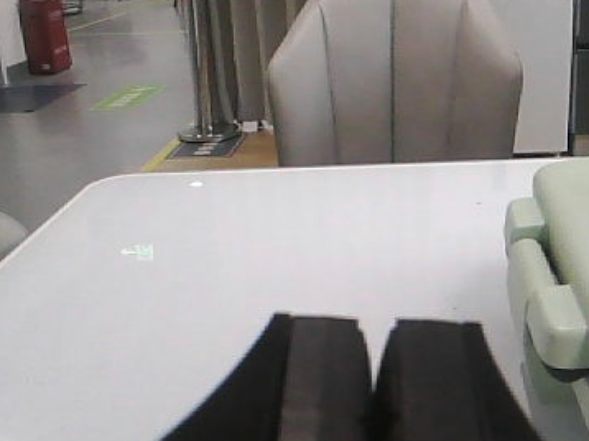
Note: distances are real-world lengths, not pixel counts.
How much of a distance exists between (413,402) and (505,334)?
0.46 meters

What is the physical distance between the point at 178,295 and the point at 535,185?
0.949 feet

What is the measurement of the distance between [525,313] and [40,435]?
28.4 centimetres

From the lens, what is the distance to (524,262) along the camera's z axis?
46.4 cm

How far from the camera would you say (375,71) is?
1595 millimetres

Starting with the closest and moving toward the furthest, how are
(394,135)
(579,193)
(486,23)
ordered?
(579,193)
(486,23)
(394,135)

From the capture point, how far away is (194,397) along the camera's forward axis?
19.95 inches

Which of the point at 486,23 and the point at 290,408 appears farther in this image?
the point at 486,23

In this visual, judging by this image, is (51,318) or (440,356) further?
(51,318)

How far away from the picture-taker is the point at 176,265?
70.4 cm

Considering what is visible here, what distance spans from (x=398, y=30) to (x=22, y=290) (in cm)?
108.6

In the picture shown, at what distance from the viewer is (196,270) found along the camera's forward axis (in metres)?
0.69

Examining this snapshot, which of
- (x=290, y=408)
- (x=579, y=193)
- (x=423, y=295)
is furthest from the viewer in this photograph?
(x=423, y=295)

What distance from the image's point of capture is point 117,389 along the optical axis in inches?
20.72

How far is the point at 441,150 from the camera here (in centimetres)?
158.2

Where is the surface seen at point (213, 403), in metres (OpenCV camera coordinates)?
(-0.009, 0.021, 0.095)

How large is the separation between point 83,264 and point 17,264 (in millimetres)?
59

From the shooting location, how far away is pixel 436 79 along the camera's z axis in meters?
1.56

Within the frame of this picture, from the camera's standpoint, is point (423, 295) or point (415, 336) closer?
point (415, 336)

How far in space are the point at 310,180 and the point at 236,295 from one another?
29.0cm

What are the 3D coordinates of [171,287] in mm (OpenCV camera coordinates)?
(-97, 53, 665)

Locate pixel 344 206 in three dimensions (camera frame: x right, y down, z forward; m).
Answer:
(0.051, -0.014, 0.812)

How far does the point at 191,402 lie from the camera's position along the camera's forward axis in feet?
1.65
